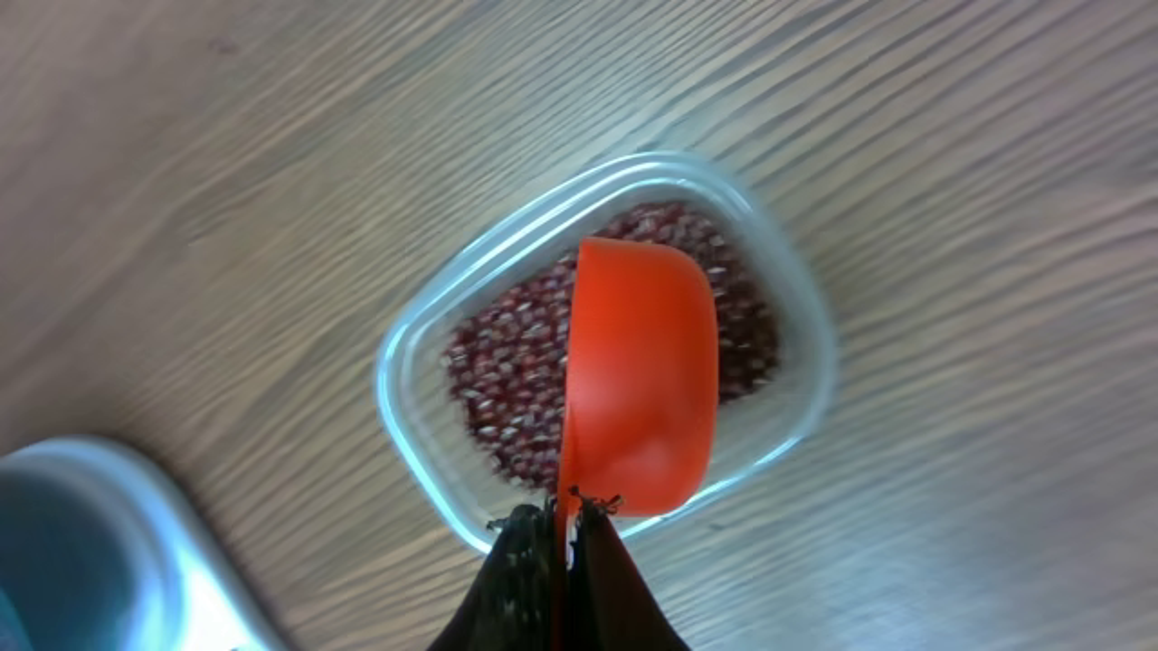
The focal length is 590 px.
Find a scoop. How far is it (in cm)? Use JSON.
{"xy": [645, 346], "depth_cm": 10.6}
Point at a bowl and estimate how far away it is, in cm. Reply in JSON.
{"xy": [769, 418], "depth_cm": 25.2}
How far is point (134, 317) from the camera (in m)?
0.328
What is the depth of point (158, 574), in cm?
30.9
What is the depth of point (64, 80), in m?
0.313
